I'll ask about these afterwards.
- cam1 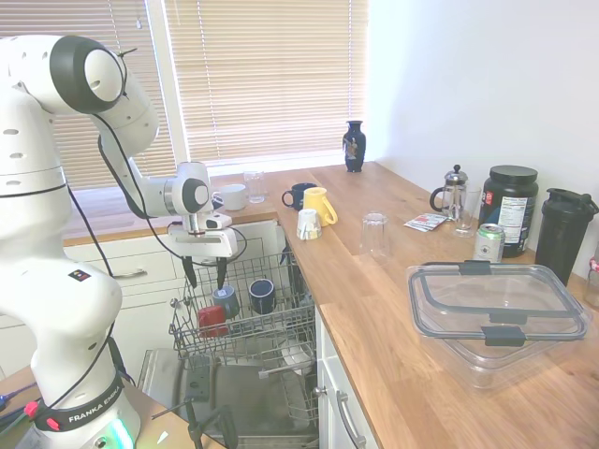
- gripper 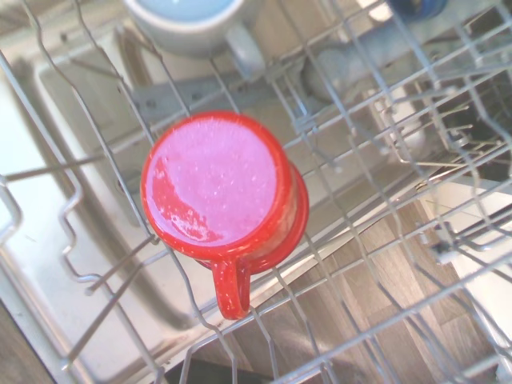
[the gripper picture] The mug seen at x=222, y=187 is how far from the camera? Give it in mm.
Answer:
244 millimetres
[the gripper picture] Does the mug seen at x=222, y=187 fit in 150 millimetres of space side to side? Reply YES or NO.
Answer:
YES
